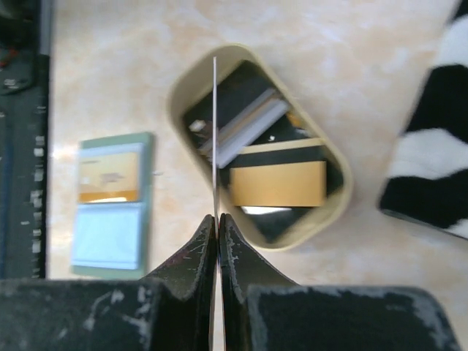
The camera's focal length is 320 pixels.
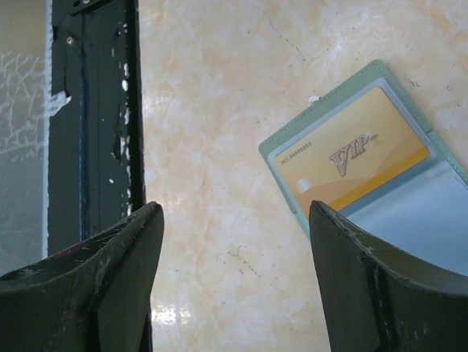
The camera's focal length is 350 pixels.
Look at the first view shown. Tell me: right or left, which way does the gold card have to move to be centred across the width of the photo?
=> right
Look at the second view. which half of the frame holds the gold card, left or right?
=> right
